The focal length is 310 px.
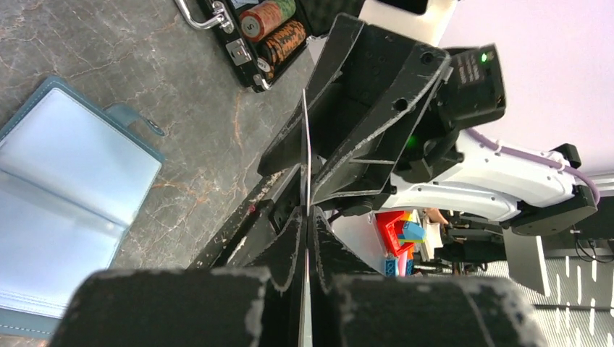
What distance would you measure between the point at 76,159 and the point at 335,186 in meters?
0.186

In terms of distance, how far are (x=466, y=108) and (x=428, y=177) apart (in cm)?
9.1

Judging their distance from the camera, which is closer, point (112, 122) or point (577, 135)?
point (112, 122)

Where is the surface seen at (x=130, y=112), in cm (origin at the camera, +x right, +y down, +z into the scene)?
(-15.7, -5.4, 26.9)

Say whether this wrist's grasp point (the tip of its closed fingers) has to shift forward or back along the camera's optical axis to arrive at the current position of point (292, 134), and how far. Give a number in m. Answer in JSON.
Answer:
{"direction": "forward", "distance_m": 0.034}

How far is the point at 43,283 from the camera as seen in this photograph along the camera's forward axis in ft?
0.646

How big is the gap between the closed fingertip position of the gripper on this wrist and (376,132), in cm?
6.7

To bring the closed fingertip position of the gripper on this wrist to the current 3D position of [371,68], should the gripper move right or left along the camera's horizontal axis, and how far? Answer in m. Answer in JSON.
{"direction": "right", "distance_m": 0.042}

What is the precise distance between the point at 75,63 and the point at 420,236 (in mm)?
791

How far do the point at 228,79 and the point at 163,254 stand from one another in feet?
0.762

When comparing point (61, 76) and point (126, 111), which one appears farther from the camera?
point (126, 111)

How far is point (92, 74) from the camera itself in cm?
25.3

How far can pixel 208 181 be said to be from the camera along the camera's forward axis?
34.8 centimetres

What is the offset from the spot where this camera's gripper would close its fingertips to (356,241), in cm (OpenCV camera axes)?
(10.4, 13.5, 57.1)

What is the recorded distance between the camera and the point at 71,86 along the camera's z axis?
0.231 meters

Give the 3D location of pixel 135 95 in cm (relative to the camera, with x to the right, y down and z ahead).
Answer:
(-16.1, -7.2, 28.4)

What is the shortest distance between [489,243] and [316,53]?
1127 mm

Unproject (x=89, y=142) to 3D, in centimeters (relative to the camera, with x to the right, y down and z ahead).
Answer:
(-16.5, -2.4, 22.9)

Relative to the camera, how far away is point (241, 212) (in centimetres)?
39.4

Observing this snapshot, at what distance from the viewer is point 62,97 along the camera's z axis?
21.6 cm

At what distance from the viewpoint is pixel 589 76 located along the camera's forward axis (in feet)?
1.956

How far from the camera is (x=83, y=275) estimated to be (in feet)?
0.713

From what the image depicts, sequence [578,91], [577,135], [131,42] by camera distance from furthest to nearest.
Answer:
1. [577,135]
2. [578,91]
3. [131,42]

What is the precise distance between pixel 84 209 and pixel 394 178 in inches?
13.48

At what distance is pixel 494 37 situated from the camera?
1.898 ft

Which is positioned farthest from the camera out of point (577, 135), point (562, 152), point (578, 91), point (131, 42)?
point (577, 135)

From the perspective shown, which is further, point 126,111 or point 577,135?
point 577,135
